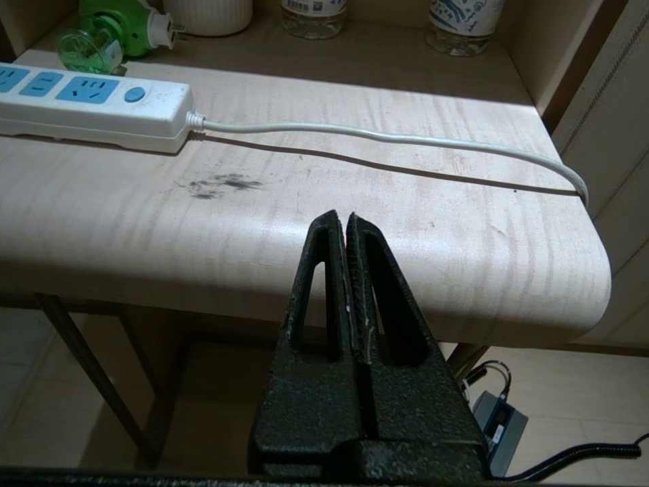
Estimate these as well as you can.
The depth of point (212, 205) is 28.4 cm.
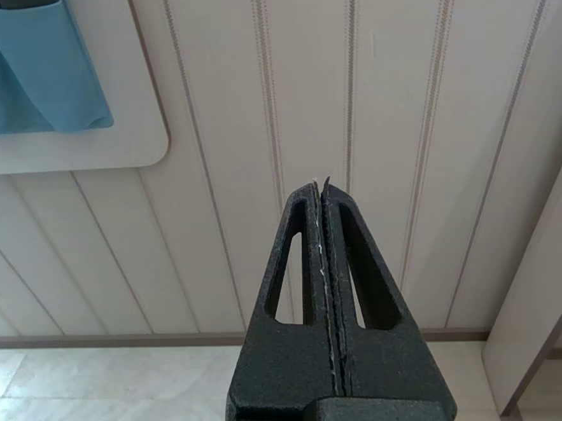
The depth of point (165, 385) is 101.9 cm.
